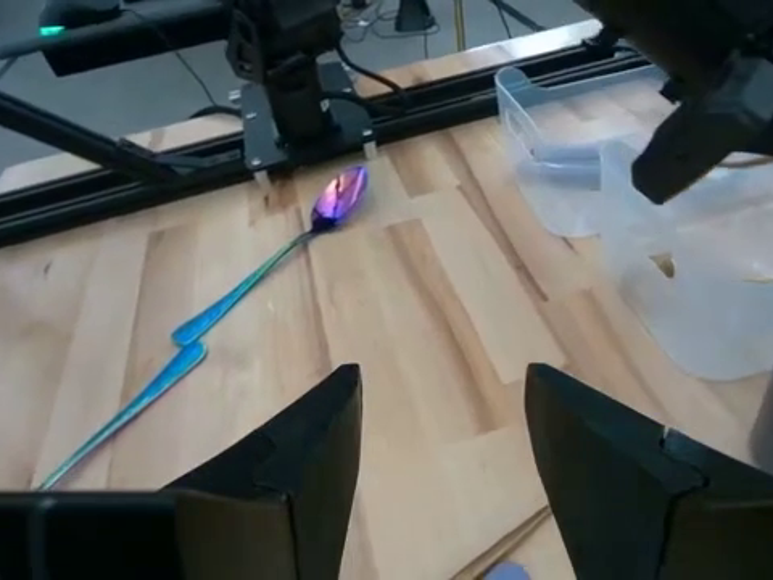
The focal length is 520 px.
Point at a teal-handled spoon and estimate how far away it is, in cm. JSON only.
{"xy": [338, 198], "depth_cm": 42.3}
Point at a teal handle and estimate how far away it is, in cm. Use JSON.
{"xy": [200, 324], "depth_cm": 37.2}
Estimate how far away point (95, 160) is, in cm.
45.3
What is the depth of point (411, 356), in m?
0.326
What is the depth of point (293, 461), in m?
0.064
